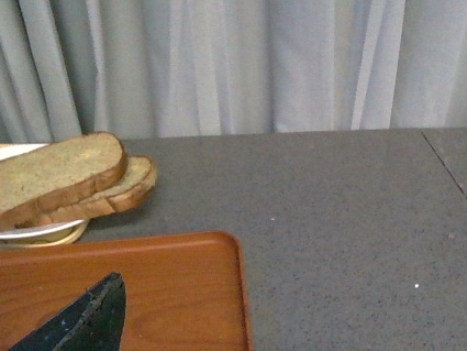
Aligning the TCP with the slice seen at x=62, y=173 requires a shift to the left.
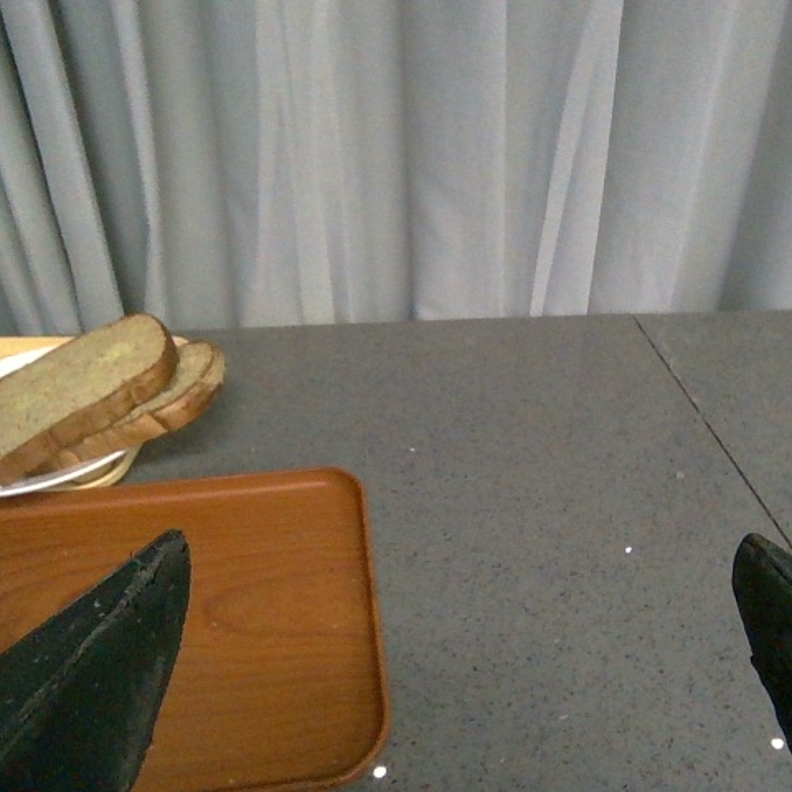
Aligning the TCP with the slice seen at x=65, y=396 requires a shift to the left.
